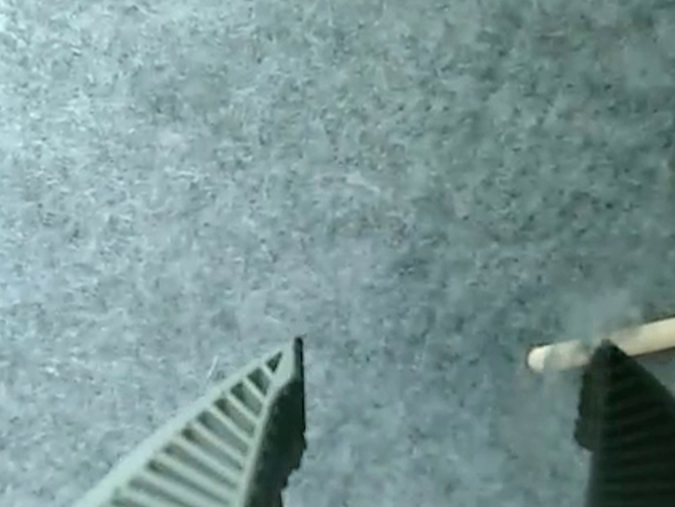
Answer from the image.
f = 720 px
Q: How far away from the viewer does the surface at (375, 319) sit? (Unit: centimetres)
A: Approx. 16cm.
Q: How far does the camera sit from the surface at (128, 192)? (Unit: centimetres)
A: Approx. 16cm.
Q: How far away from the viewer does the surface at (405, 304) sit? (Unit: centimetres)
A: Approx. 16cm.
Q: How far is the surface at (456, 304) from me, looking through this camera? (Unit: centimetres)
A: Approx. 16cm.
